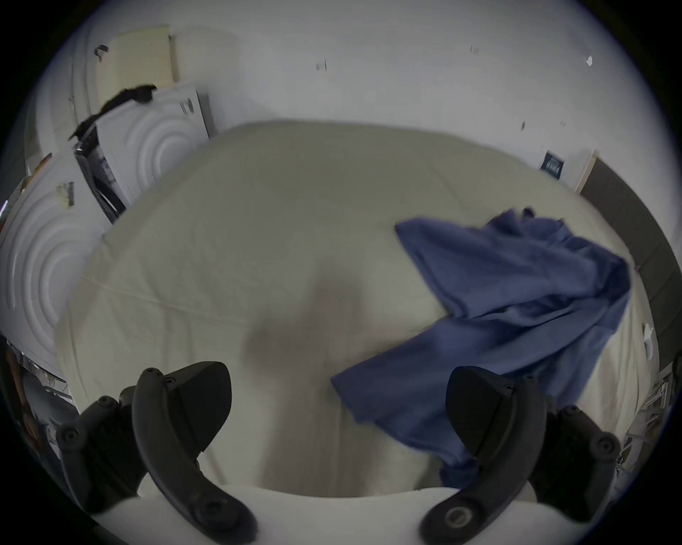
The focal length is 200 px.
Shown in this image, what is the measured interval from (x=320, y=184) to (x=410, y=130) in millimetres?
564

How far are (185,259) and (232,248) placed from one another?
71mm

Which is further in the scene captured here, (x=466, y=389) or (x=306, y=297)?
(x=306, y=297)

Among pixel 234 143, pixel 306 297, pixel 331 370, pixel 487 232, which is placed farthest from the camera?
pixel 234 143

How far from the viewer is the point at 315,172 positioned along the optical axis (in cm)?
32.4

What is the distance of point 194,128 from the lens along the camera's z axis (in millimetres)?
604

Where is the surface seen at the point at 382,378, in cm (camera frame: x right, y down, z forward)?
(3.0, 7.8, 13.4)

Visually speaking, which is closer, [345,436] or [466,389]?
[466,389]

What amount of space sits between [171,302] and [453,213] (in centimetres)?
38.1

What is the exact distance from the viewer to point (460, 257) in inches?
7.77

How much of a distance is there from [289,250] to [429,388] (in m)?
0.18

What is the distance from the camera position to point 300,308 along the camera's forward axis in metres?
0.17

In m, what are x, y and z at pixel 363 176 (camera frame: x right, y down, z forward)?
(0.037, -0.166, 0.316)

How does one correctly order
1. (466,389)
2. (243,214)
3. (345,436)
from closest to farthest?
(466,389), (345,436), (243,214)

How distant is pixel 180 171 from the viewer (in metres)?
0.41

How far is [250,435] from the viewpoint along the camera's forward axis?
0.345 ft

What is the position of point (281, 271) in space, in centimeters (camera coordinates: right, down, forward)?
(-6.0, -0.2, 19.5)

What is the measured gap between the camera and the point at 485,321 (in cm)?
15.5

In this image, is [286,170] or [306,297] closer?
[306,297]

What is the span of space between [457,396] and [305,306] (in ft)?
0.44

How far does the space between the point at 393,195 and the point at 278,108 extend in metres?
0.88

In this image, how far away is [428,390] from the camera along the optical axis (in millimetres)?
125

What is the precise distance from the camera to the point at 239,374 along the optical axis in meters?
0.13
